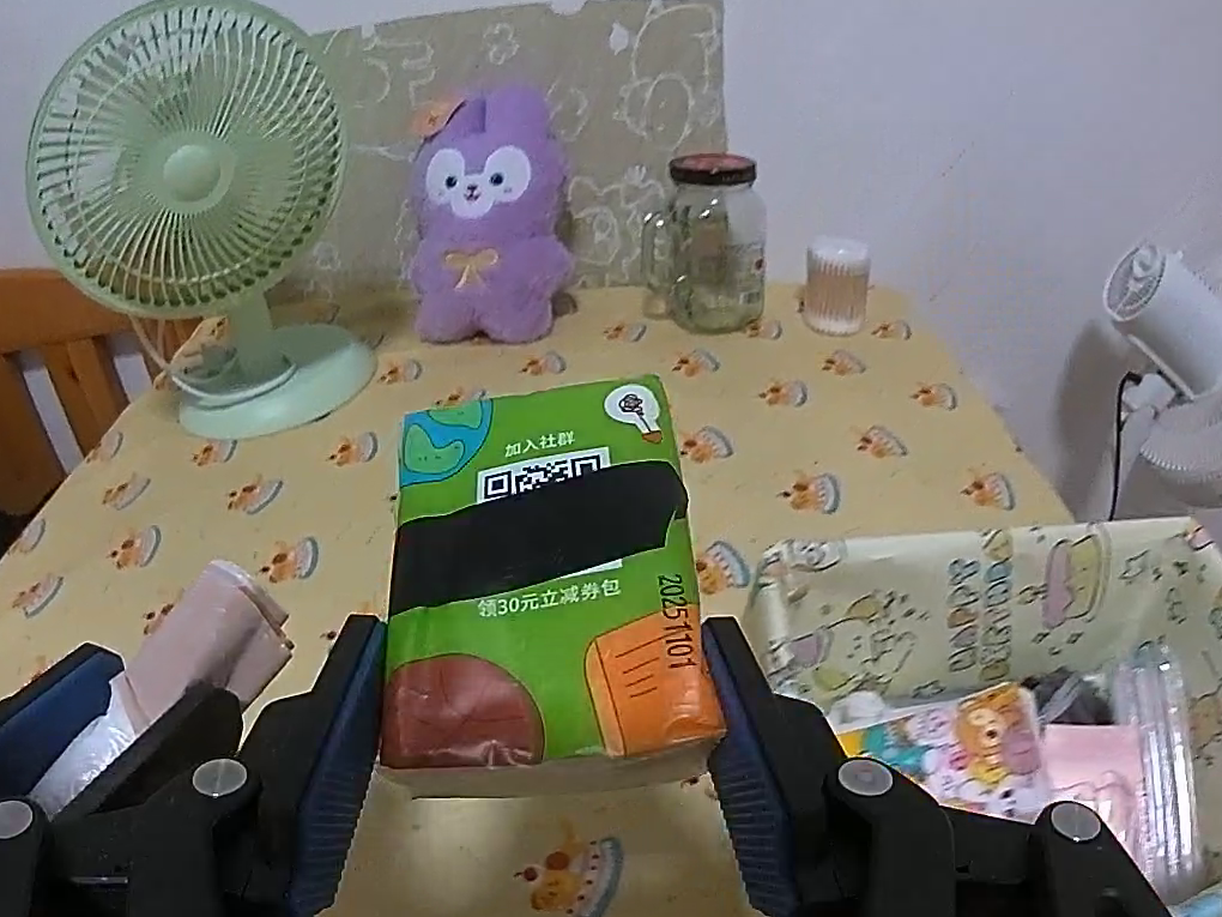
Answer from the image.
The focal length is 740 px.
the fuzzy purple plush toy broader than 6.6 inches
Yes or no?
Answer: no
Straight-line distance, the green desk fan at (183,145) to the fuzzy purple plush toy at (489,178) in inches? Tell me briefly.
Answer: I get 10.5 inches.
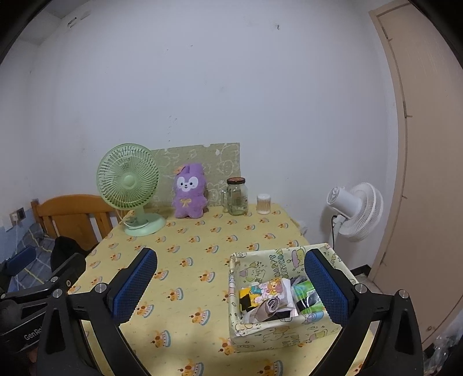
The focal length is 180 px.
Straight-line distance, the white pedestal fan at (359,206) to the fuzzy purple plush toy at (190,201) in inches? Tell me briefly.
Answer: I get 28.9 inches.
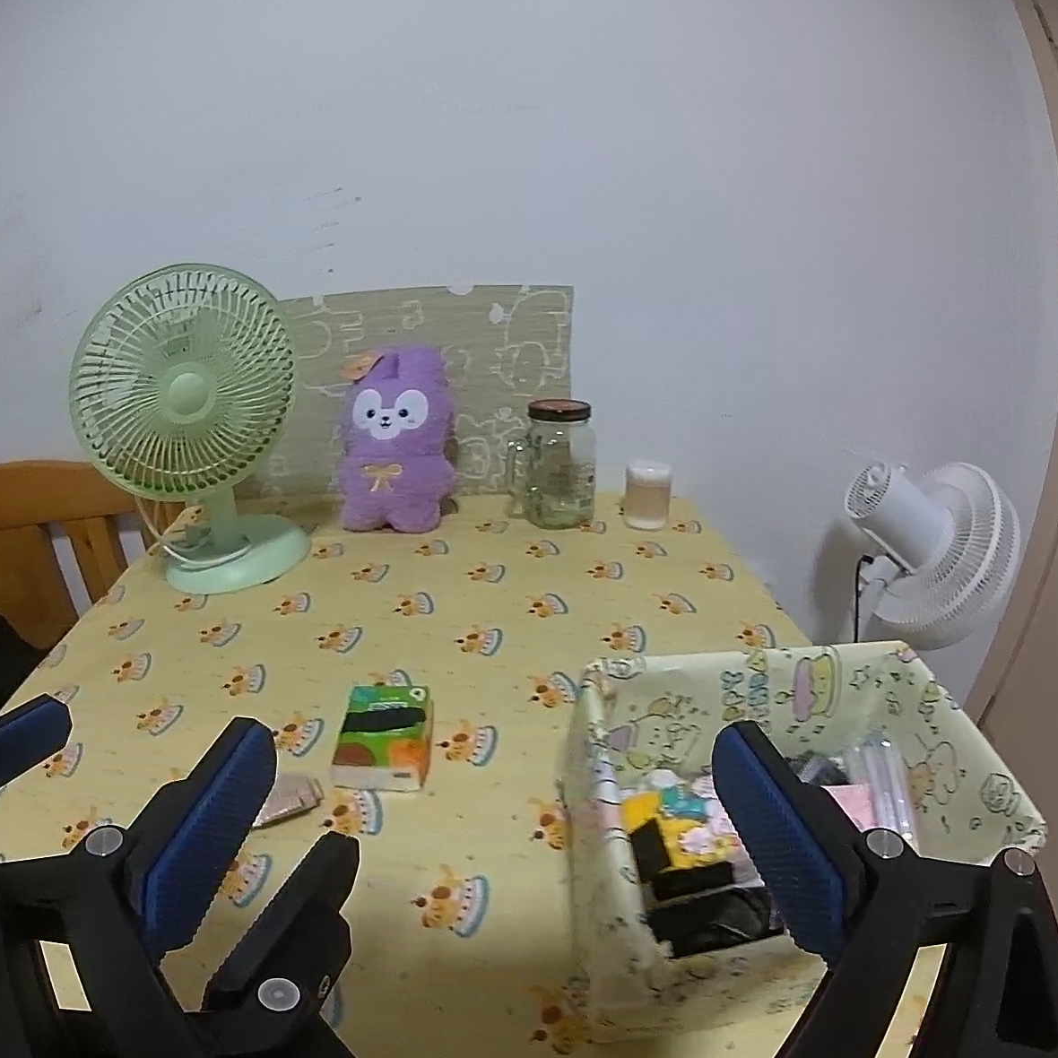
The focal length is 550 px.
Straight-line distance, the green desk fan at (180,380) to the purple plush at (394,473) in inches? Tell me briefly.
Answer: I get 10.7 inches.
